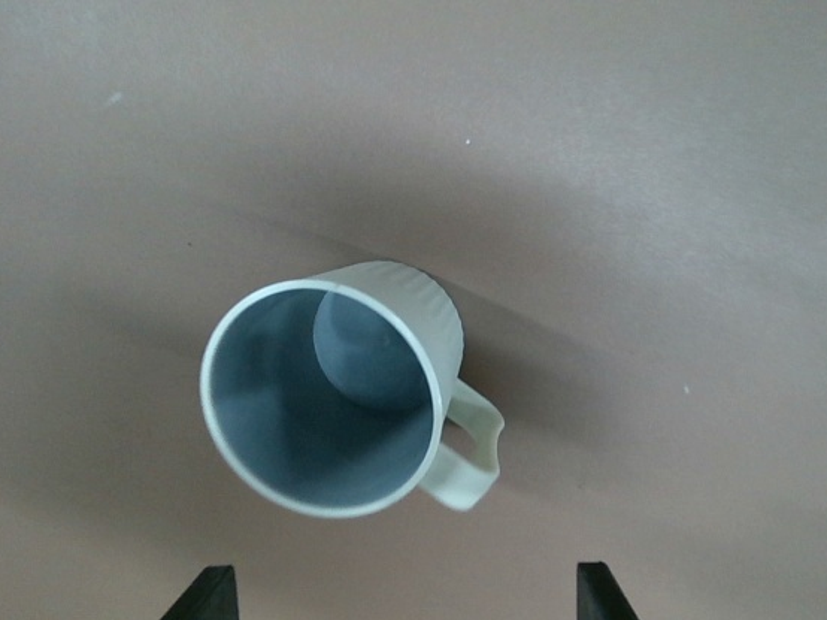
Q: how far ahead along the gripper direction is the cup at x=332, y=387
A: around 12.4 centimeters
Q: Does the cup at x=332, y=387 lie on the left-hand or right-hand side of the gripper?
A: left
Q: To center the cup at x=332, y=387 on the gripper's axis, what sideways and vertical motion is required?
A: left: 4.4 centimeters, up: 3.3 centimeters
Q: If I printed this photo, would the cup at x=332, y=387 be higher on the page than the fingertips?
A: yes
